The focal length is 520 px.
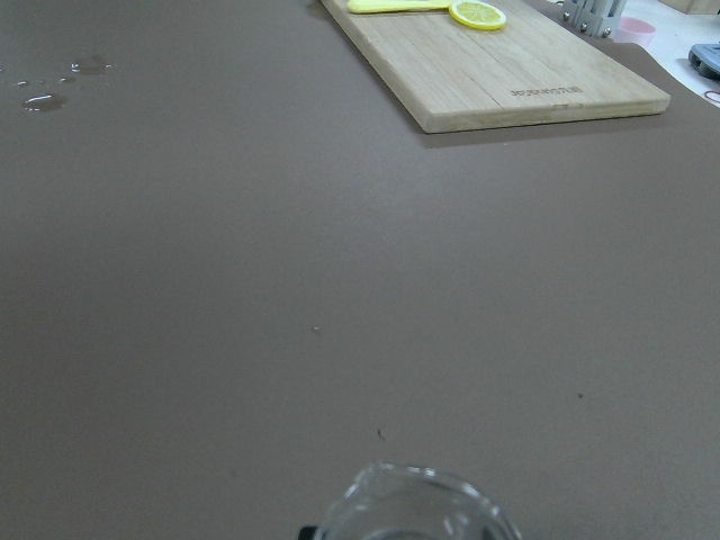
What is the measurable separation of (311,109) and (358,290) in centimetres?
19.7

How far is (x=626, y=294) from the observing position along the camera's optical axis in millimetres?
290

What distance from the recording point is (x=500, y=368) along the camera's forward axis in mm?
244

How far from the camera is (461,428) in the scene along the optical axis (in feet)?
0.72

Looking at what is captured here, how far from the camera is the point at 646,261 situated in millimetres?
314

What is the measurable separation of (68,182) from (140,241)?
74 millimetres

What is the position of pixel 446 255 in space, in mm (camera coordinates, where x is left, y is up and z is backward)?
(-49, 7, -299)

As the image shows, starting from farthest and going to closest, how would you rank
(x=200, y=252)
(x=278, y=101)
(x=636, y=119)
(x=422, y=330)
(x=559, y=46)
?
1. (x=559, y=46)
2. (x=636, y=119)
3. (x=278, y=101)
4. (x=200, y=252)
5. (x=422, y=330)

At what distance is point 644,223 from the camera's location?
1.123 feet

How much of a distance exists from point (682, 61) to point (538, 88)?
63.3cm

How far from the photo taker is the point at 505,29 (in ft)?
1.77

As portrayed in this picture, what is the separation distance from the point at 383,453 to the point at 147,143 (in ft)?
0.86

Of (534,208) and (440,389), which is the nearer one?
(440,389)

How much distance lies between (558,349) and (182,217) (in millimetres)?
216

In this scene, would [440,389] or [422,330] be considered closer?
[440,389]

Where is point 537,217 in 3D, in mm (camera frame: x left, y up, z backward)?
(-113, 33, -335)

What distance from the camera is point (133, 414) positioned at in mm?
209

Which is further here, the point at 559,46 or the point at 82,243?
the point at 559,46

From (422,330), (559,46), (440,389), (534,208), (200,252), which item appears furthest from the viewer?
(559,46)

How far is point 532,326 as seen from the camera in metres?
0.27

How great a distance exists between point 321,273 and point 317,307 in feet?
0.08

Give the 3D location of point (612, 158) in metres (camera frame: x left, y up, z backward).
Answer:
(-0.194, 0.085, -0.402)

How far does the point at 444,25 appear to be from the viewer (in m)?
0.53
